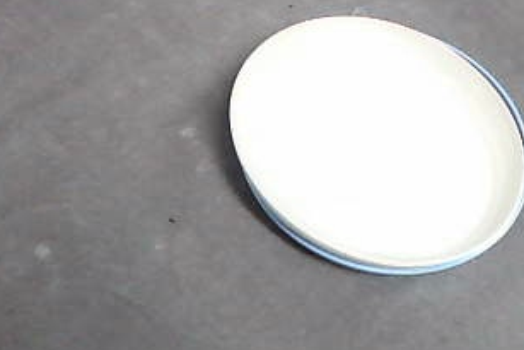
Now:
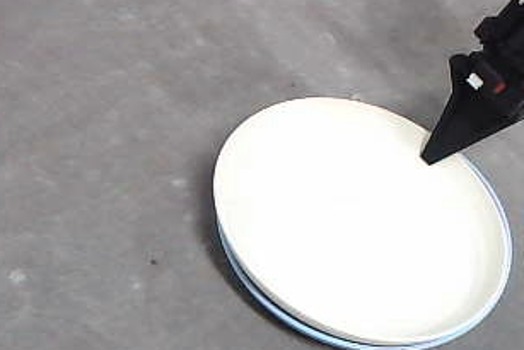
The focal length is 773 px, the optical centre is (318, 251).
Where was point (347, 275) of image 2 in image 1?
[363, 213]
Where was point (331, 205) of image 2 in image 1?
[341, 139]
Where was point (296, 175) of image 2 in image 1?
[302, 110]
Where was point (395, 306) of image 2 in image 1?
[412, 240]
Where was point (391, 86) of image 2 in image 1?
out of view
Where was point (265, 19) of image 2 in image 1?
out of view
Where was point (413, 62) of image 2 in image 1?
out of view
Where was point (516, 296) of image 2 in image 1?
out of view
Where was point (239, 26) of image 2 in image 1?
out of view
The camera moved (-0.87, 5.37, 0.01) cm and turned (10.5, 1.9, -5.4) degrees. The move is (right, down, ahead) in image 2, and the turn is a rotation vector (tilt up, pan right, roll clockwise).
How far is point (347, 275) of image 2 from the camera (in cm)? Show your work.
Same point in image 1: (363, 213)
Lens distortion: small
Corrected for the turn = (363, 213) rotated by (-10.5, -1.9, 5.4) degrees = (334, 358)
Shift in y = 358 - 275 = 83 px
Pixels from centre = 358 - 251 = 107 px
Depth = (focal length * move down - pixels from centre * move ahead) / shift = (773 * 5.37 - 107 * 0.01) / 83 = (4151.01 - 1.07) / 83 = 4149.94 / 83 = 50.0 cm
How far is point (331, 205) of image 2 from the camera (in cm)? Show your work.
Same point in image 1: (341, 139)
Lens distortion: small
Corrected for the turn = (341, 139) rotated by (-10.5, -1.9, 5.4) degrees = (319, 283)
Shift in y = 283 - 205 = 78 px
Pixels from centre = 283 - 251 = 32 px
Depth = (focal length * move down - pixels from centre * move ahead) / shift = (773 * 5.37 - 32 * 0.01) / 78 = (4151.01 - 0.32) / 78 = 4150.69 / 78 = 53.2 cm
